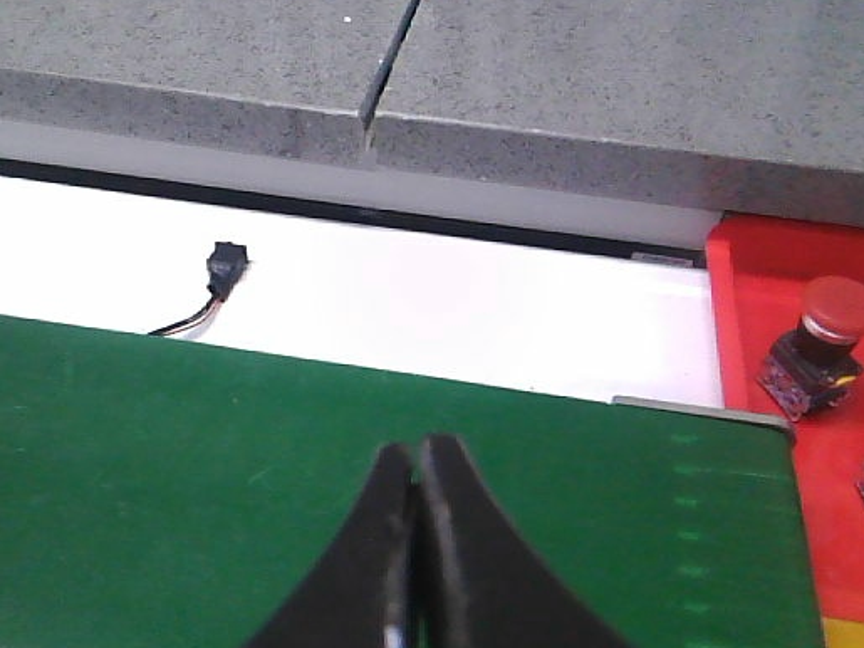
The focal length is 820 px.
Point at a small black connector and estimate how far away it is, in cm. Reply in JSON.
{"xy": [227, 264], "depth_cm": 51.3}
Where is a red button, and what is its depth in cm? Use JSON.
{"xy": [843, 306], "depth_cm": 40.3}
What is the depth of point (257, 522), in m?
0.33
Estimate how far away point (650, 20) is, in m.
0.57
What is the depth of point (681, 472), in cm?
34.8
